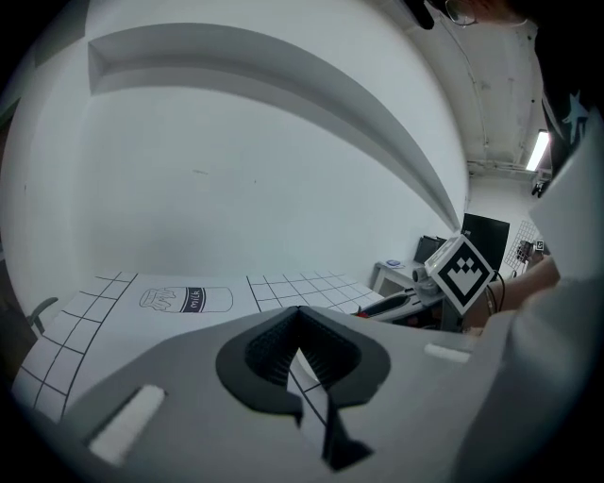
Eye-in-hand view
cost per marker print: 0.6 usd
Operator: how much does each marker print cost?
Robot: 0.6 usd
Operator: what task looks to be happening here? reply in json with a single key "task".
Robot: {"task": "unclear, a gripper is held over a table with grid lines and no object is clearly being grasped"}
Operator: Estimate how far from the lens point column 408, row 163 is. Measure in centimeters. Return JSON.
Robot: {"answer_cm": 77.1}
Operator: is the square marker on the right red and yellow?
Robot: no, the square marker is black and white.
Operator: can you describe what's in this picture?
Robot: a fisheye view from a gripper shows a white table with black grid lines and a jar drawing, a plain white wall, and a person at the right next to a black and white marker.
